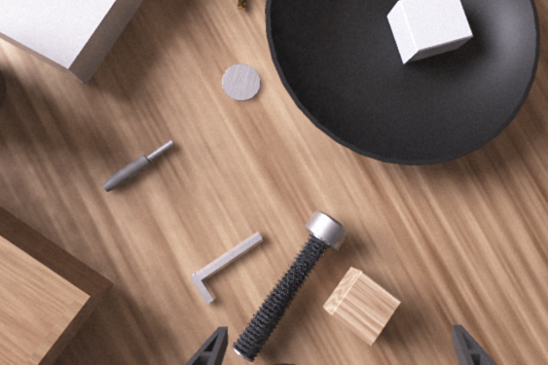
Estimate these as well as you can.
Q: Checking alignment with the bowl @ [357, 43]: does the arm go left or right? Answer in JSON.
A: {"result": "right"}
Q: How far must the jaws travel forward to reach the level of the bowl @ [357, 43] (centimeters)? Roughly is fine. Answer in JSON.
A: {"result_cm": 21}
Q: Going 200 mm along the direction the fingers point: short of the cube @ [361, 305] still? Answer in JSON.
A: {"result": false}
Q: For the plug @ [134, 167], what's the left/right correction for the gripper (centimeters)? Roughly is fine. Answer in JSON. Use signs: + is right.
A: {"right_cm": -12}
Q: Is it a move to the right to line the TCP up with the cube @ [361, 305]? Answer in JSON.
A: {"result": true}
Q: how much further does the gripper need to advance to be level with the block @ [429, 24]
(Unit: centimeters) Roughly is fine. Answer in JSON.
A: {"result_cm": 19}
